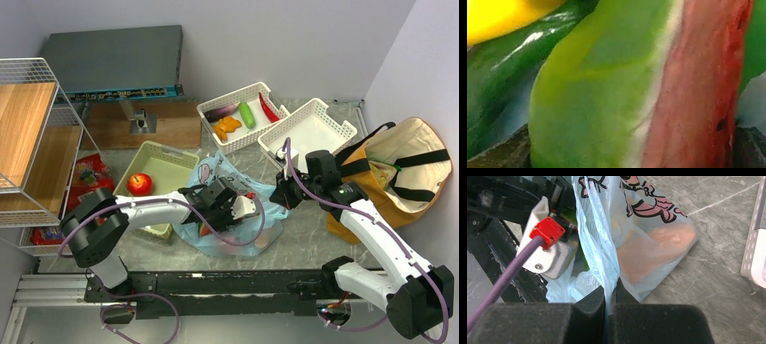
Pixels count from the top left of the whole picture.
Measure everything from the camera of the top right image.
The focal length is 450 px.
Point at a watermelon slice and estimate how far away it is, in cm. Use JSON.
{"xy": [646, 106], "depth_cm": 7.8}
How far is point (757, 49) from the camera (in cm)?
12.0
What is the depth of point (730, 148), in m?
0.107
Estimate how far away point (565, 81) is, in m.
0.086
